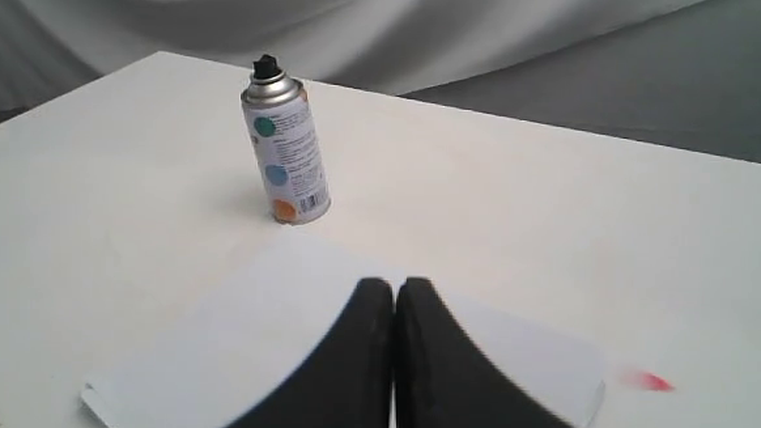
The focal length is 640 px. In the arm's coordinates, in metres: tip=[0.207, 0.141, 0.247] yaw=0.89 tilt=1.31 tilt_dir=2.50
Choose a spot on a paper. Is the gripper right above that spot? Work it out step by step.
Paper: at (174, 393)
Where the gripper would land: below the picture
Offset right in the picture ≈ -0.191 m
Offset up in the picture ≈ 0.212 m
Picture right, in the arm's axes = (cos(yaw), sin(yaw)) = (cos(0.89), sin(0.89)) = (0.629, 0.777)
Picture up, in the arm's axes = (-sin(yaw), cos(yaw)) = (-0.777, 0.629)
Move = offset right × picture right + offset up × picture up = -0.191 × (0.629, 0.777) + 0.212 × (-0.777, 0.629) = (-0.285, -0.015) m
Target = tip + move = (0.207, 0.141) + (-0.285, -0.015) = (-0.078, 0.126) m
Length of the move = √((-0.285)² + (-0.015)²) = 0.285 m
Lined up (within 0.02 m)? 0.285 ≥ 0.02, so no
